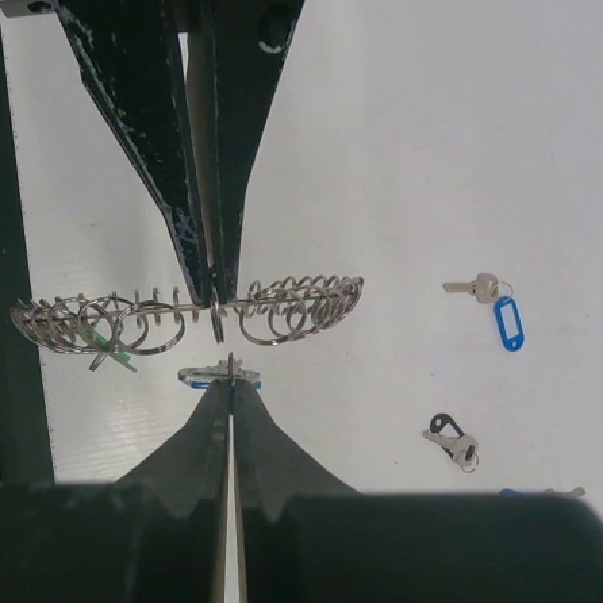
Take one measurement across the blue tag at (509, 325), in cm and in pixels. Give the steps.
Physical size ≈ 4.7 cm
Endpoints: (503, 298), (516, 351)
Size in pixels = √((516 - 503)² + (351 - 298)²) = 55 px
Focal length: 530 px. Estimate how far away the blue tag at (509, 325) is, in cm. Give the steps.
Distance from the camera = focal length · physical size / size in pixels = 530 · 4.7 / 55 = 45.3 cm
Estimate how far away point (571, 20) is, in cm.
46.8
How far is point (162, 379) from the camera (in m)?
0.37
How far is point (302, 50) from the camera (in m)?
0.40
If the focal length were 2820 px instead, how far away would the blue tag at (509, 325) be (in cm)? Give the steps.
Distance from the camera = focal length · physical size / size in pixels = 2820 · 4.7 / 55 = 241.0 cm
